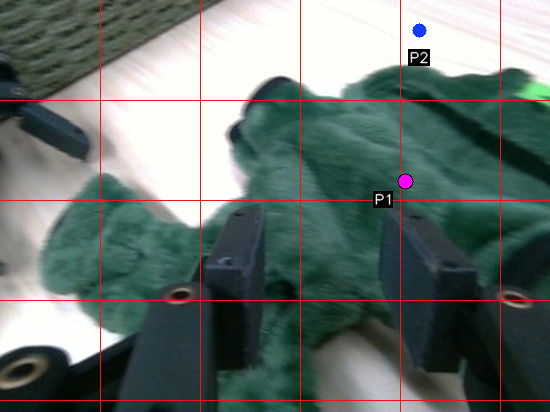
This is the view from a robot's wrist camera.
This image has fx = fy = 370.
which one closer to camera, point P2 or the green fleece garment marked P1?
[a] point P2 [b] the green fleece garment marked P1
b

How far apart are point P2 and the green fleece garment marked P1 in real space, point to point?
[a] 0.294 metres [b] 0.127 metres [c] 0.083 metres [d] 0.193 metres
d

